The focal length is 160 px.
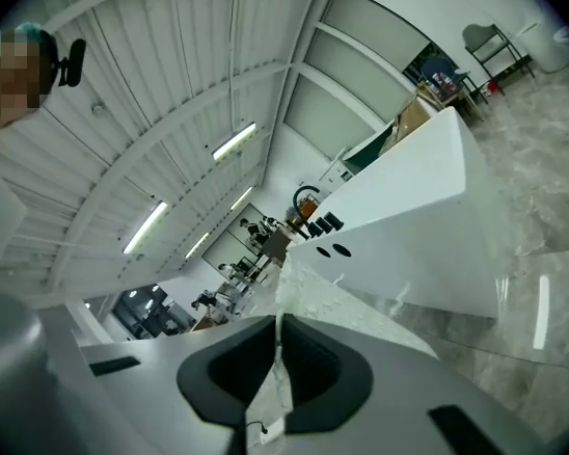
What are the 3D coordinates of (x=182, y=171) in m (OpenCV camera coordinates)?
(-2.042, -1.144, 2.754)

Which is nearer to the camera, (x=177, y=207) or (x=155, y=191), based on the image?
(x=155, y=191)

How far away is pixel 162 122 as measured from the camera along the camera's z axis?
5.239 feet

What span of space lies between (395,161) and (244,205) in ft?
19.30

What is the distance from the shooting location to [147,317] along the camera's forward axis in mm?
5266

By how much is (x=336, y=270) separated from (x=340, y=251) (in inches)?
13.43

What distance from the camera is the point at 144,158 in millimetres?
1778

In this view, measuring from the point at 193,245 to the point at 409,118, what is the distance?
6309 mm

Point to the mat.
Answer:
(310, 288)

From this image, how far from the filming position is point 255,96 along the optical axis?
2810mm

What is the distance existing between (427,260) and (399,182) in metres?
0.28

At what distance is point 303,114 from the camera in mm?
3490

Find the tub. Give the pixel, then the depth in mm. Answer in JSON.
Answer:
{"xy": [418, 216], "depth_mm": 326}

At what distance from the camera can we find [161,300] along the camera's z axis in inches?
218.36

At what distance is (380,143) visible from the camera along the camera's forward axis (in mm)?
2235

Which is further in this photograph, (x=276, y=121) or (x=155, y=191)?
(x=276, y=121)

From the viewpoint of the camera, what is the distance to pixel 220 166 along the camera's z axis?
3684mm

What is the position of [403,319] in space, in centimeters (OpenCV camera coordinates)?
(62.8, 47.1, 62.6)

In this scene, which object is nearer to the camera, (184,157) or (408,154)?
(408,154)
